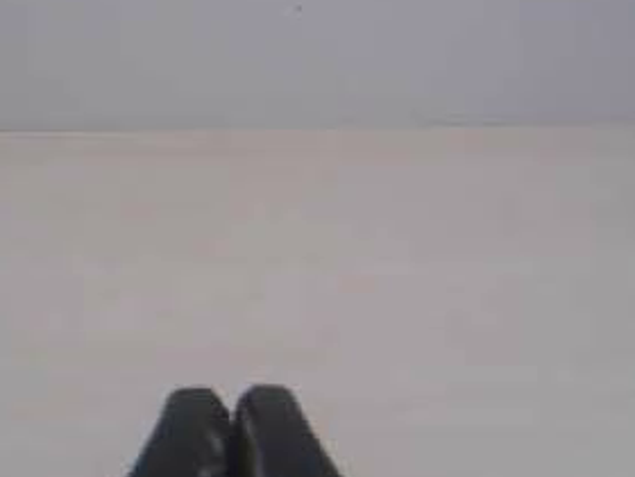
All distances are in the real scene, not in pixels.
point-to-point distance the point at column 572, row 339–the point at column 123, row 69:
31.0 centimeters.
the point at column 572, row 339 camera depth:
52.5 centimeters.
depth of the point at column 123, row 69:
66.7 centimeters.
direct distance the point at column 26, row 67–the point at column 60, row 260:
16.6 centimeters.
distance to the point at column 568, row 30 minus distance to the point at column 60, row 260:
14.3 centimeters.
